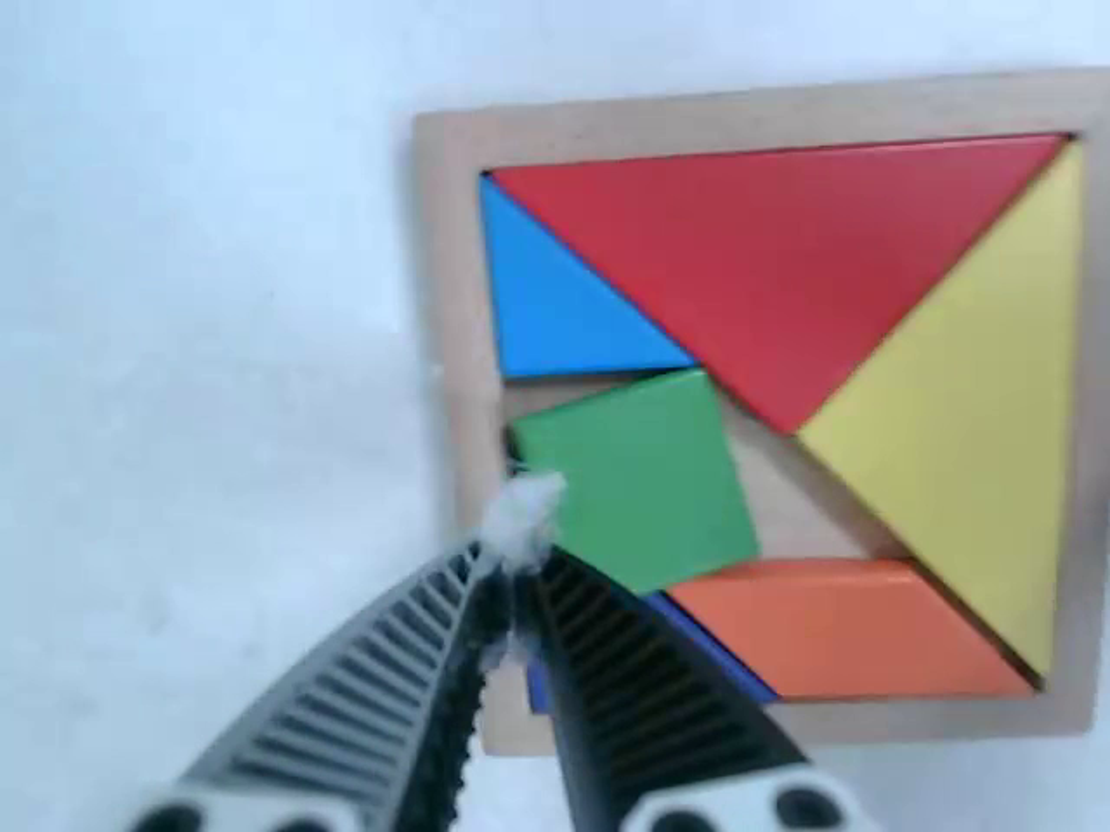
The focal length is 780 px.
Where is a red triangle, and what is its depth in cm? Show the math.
Location: (776, 260)
Edge pixels: (780, 152), (796, 427)
Apparent size = sqrt((796 - 780)**2 + (427 - 152)**2) = 275 px
True size ~ 4.8 cm
Distance = focal length * true size / apparent size = 780 * 4.8 / 275 = 13.6 cm
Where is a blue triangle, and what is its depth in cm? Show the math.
Location: (564, 325)
Edge pixels: (502, 367), (589, 269)
Apparent size = sqrt((589 - 502)**2 + (367 - 269)**2) = 131 px
True size ~ 2.4 cm
Distance = focal length * true size / apparent size = 780 * 2.4 / 131 = 14.3 cm
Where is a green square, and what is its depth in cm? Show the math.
Location: (652, 512)
Edge pixels: (608, 393), (666, 587)
Apparent size = sqrt((666 - 608)**2 + (587 - 393)**2) = 202 px
True size ~ 3.9 cm
Distance = focal length * true size / apparent size = 780 * 3.9 / 202 = 15.1 cm
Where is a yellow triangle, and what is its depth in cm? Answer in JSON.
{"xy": [946, 432], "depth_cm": 14.2}
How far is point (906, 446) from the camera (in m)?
0.14
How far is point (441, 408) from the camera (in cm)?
15.0
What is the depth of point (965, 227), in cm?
13.5
